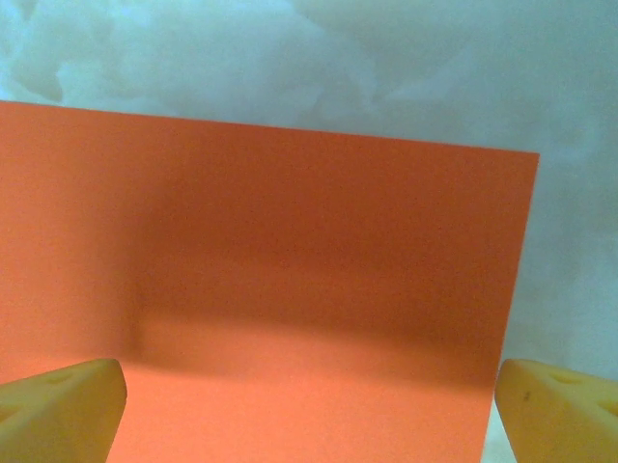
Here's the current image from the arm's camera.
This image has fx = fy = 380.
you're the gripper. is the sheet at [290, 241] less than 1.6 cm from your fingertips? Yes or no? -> No.
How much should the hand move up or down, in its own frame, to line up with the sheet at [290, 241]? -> Up 2.8 cm.
